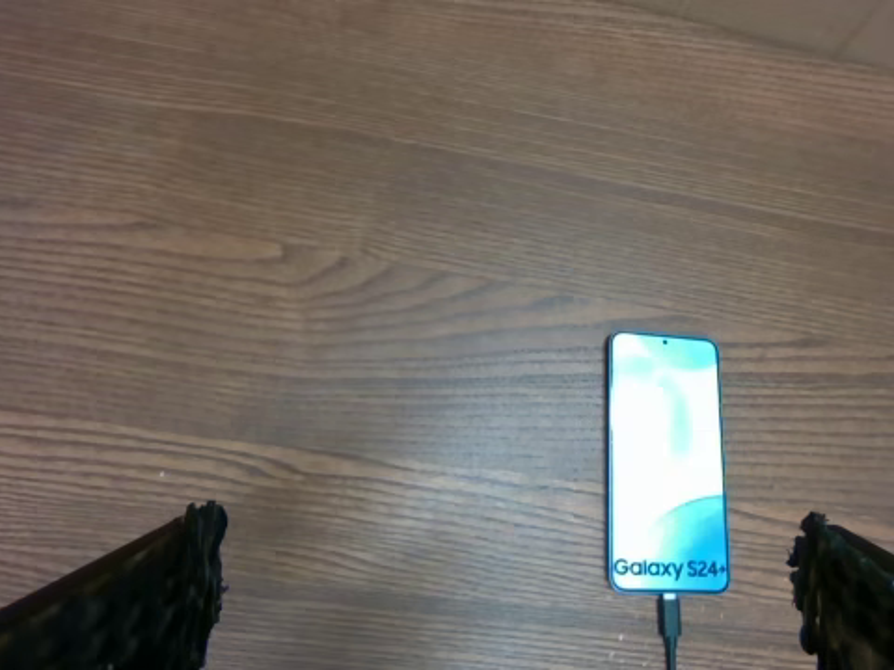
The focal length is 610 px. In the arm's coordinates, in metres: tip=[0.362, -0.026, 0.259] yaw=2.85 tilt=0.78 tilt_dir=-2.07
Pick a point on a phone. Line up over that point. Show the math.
Phone: at (669, 510)
Going straight down, the gripper lands at: (421, 531)
Gap right in the picture ≈ 0.148 m
Gap up in the picture ≈ 0.013 m
Picture right, in the arm's axes = (cos(yaw), sin(yaw)) = (cos(2.85), sin(2.85)) = (-0.958, 0.287)
Picture up, in the arm's axes = (-sin(yaw), cos(yaw)) = (-0.287, -0.958)
Move = gap right × picture right + gap up × picture up = 0.148 × (-0.958, 0.287) + 0.013 × (-0.287, -0.958) = (-0.146, 0.030) m
Target = tip + move = (0.362, -0.026) + (-0.146, 0.030) = (0.216, 0.004) m
Distance to move = √((-0.146)² + 0.030²) = 0.149 m
Lined up already (within 0.02 m)? 0.149 ≥ 0.02, so no
